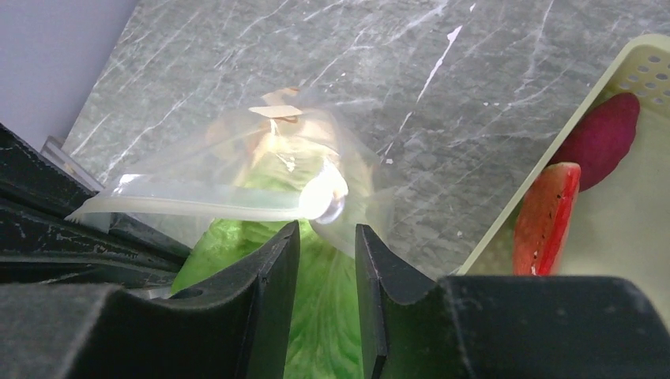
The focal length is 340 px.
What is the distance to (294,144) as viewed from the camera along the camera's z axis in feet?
0.544

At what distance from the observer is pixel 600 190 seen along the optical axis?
331 mm

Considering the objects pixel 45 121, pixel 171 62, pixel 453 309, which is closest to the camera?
pixel 453 309

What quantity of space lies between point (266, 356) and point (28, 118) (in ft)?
2.292

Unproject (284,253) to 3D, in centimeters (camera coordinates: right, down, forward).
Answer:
(-1.8, 2.1, 10.9)

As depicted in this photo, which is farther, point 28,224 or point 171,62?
point 171,62

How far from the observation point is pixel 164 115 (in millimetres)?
520

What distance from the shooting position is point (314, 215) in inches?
5.36

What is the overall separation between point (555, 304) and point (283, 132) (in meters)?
0.149

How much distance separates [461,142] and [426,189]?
6.5 cm

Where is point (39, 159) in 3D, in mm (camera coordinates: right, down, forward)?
(-91, -9, 102)

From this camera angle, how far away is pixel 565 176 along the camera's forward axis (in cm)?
26.4

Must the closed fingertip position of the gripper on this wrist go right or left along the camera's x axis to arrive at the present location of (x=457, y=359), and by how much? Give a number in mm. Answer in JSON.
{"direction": "right", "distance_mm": 16}

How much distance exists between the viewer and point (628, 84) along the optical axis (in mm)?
306

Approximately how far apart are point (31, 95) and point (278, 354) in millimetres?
676

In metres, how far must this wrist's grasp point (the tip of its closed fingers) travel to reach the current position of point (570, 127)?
0.237

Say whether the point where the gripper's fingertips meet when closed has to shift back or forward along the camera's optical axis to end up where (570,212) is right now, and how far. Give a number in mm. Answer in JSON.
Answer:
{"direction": "forward", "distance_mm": 120}

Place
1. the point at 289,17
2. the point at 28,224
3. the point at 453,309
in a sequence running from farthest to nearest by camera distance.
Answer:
the point at 289,17, the point at 28,224, the point at 453,309

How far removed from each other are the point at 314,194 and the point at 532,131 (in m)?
0.311

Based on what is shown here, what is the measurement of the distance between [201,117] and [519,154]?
1.374ft

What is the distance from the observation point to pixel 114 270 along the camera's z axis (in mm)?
118

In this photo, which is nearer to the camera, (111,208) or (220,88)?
(111,208)

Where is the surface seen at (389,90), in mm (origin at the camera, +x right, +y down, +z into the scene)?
(59, -117, 411)

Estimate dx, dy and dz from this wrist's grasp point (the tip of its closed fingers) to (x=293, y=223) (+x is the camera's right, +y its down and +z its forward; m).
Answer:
(-0.014, -0.004, -0.009)

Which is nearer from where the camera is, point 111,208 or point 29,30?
point 111,208

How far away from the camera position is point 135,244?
0.121 metres

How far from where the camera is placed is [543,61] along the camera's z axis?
1.186 feet
